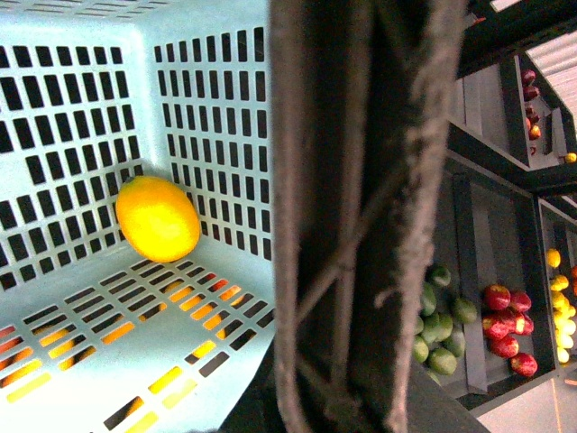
To grasp the lemon, the gripper must open about 2.3 inches.
